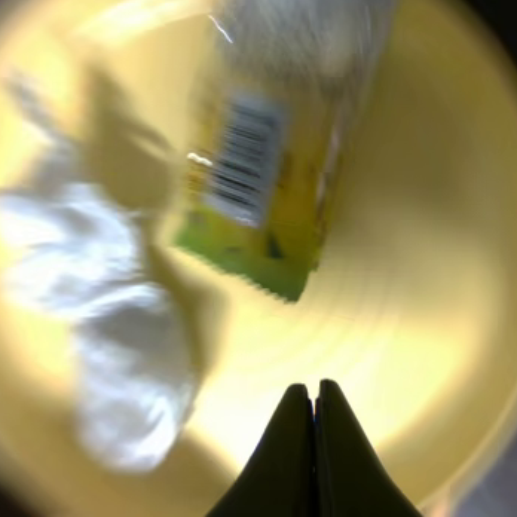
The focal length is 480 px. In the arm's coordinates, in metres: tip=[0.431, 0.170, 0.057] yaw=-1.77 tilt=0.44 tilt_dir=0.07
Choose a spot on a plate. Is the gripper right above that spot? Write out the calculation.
Plate: at (421, 321)
Where the gripper would land: (327, 356)
Offset right in the image ≈ 0.029 m
Offset up in the image ≈ 0.012 m
Image right, in the arm's axes = (cos(yaw), sin(yaw)) = (cos(-1.77), sin(-1.77)) = (-0.198, -0.980)
Image up, in the arm's axes = (-sin(yaw), cos(yaw)) = (0.980, -0.198)
Move = offset right × image right + offset up × image up = 0.029 × (-0.198, -0.980) + 0.012 × (0.980, -0.198) = (0.006, -0.031) m
Target = tip + move = (0.431, 0.170) + (0.006, -0.031) = (0.437, 0.139) m
Length of the move = √(0.006² + (-0.031)²) = 0.032 m
Lined up (within 0.02 m)? 0.032 ≥ 0.02, so no
